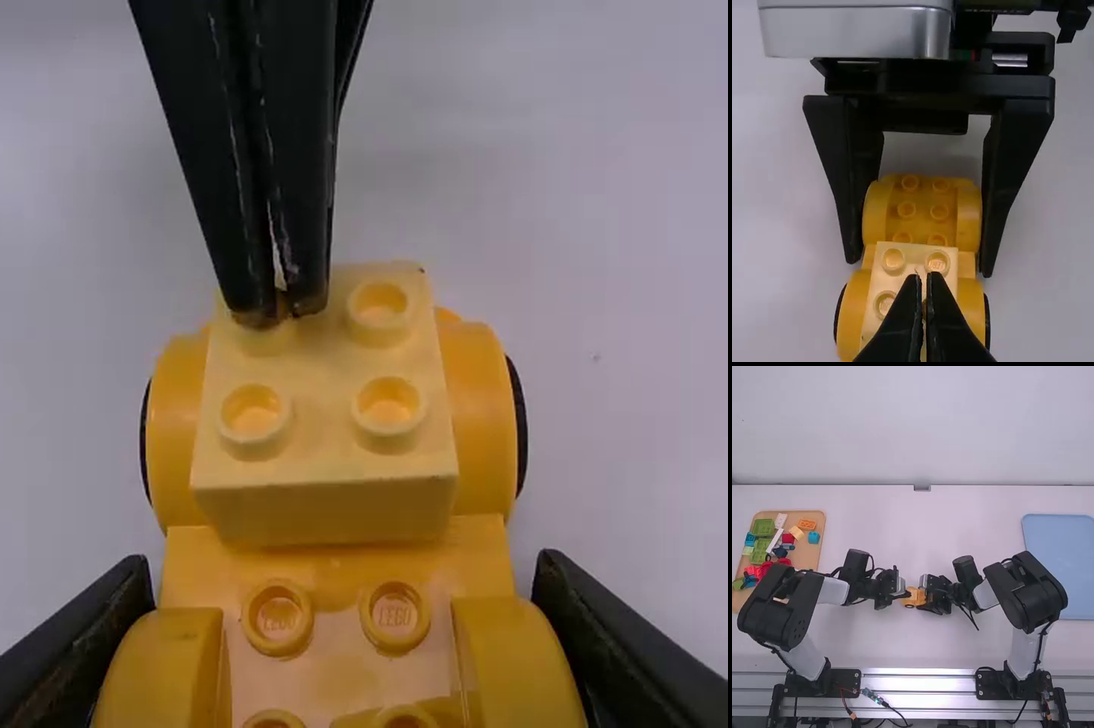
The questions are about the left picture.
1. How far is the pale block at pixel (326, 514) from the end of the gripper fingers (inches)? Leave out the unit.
1.0
